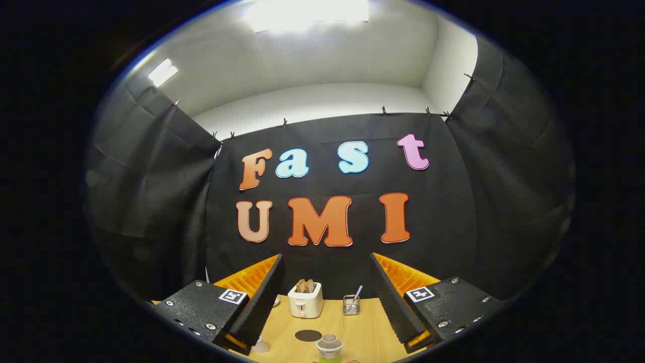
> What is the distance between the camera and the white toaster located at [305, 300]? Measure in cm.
48cm.
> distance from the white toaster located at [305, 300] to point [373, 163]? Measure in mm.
834mm.
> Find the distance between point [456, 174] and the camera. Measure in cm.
76cm.
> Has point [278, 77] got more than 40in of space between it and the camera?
Yes.
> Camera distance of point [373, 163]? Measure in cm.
88cm.
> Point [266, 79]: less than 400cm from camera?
Yes.
